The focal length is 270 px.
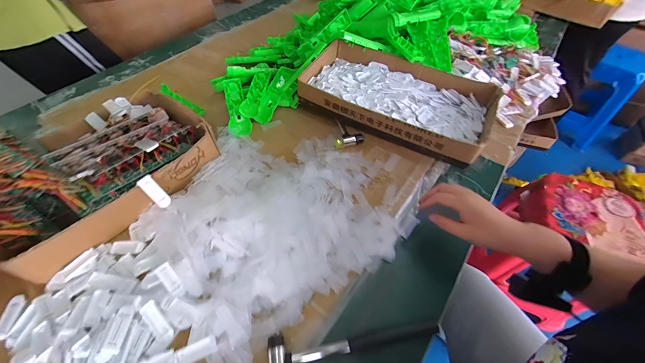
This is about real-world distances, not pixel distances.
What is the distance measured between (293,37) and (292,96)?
9.18 inches

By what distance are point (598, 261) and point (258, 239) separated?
0.454 metres

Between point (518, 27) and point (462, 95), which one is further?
point (518, 27)

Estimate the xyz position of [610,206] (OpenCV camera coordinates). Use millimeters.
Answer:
(878, 76, 825)

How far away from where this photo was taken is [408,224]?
499 mm

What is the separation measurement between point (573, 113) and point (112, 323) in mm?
2050

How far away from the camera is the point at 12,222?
0.416 meters

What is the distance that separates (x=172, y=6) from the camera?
1270 millimetres

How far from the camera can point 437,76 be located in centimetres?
65.9

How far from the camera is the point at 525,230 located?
1.204 feet

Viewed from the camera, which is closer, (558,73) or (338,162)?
(338,162)

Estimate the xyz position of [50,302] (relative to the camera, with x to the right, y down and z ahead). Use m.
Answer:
(-0.408, 0.181, 0.406)

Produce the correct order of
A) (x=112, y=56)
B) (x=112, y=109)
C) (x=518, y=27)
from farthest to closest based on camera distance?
1. (x=112, y=56)
2. (x=518, y=27)
3. (x=112, y=109)

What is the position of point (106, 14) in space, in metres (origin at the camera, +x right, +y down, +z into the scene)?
(-0.860, -0.664, 1.075)

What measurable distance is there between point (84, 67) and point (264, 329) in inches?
45.20

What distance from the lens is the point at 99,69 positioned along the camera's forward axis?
3.275 ft

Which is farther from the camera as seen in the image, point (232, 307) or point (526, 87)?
point (526, 87)

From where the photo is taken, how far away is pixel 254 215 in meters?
0.438

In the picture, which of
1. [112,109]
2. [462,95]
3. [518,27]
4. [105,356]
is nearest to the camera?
[105,356]

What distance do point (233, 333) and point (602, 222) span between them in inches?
40.98

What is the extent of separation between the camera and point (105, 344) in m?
0.350

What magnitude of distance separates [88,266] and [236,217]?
0.835ft

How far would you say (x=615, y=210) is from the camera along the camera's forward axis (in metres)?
0.817
